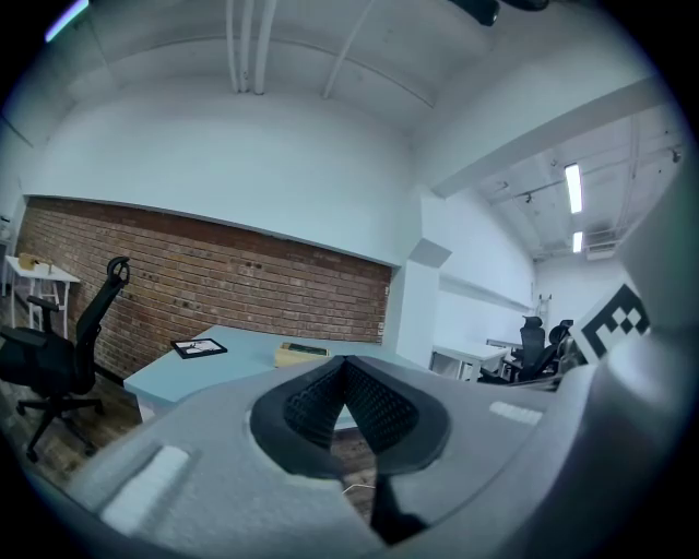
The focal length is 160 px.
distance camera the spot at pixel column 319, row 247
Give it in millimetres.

It's about 1210 mm away.

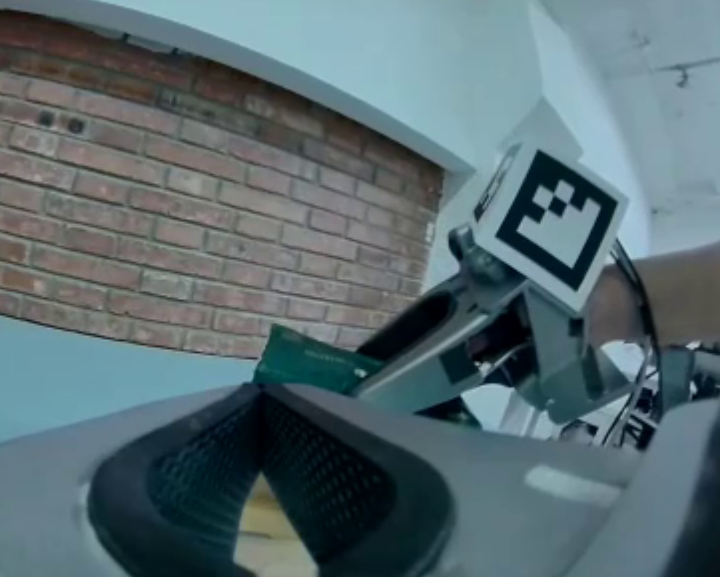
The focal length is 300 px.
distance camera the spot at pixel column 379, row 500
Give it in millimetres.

It's about 68 mm away.

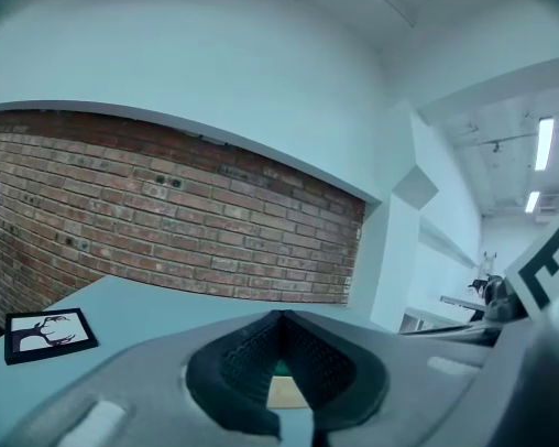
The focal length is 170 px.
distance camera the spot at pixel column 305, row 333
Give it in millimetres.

It's about 81 mm away.

